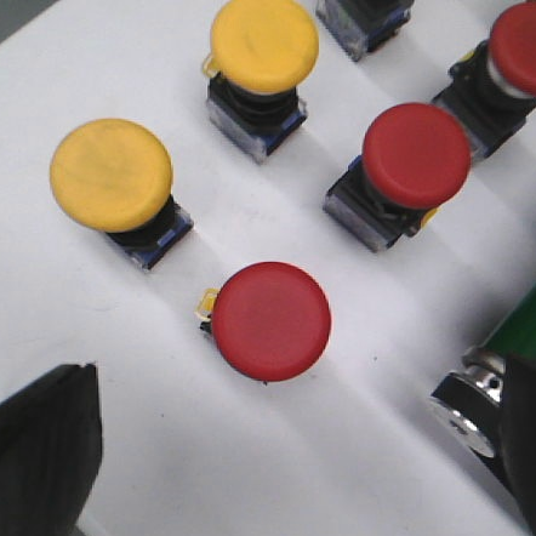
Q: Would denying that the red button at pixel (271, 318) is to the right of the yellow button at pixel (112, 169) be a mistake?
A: yes
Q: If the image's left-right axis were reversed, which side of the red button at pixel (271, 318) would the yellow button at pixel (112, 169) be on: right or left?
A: right
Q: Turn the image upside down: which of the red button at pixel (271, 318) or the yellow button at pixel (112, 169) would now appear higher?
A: the red button
